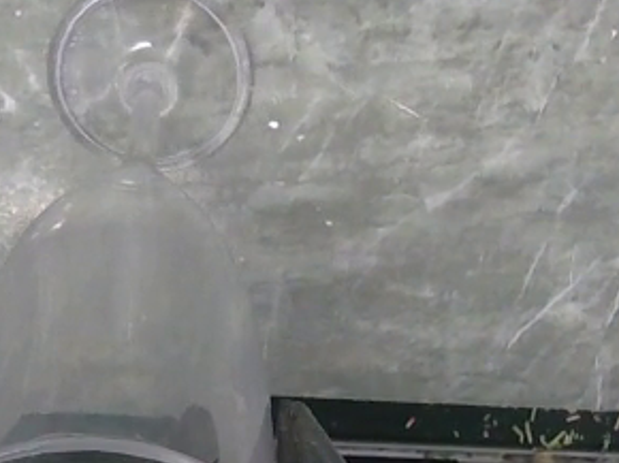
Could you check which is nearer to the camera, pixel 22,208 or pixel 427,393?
Pixel 22,208.
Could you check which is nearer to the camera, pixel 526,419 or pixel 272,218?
Pixel 272,218.
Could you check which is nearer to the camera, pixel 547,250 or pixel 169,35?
Pixel 169,35.
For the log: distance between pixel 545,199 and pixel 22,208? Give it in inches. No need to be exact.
About 8 inches.
